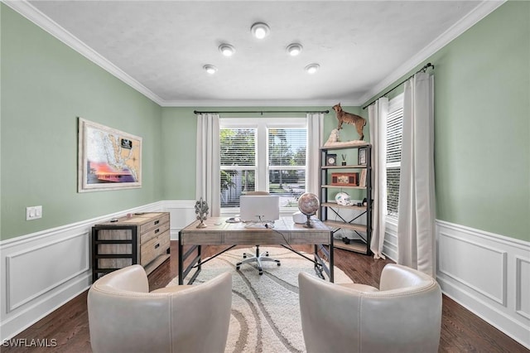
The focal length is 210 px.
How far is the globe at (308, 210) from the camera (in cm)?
227.0
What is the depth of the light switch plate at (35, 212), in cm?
184.3
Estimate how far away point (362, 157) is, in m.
3.641
